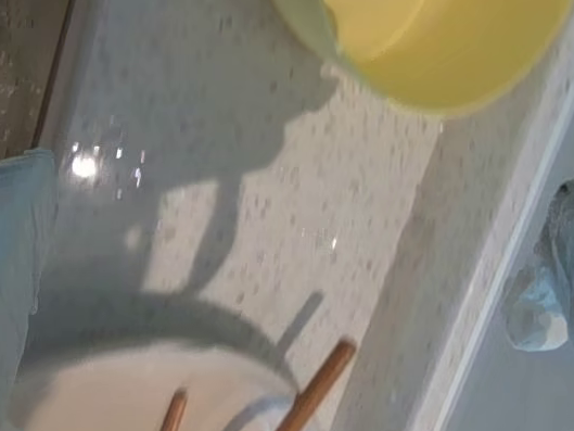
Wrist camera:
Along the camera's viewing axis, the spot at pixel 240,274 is 10.3 inches out.
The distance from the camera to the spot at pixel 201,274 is 9.9 inches.
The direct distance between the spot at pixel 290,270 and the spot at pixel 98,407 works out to 3.5 inches.
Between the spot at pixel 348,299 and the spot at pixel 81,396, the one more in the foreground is the spot at pixel 81,396.
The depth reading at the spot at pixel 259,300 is 10.7 inches.
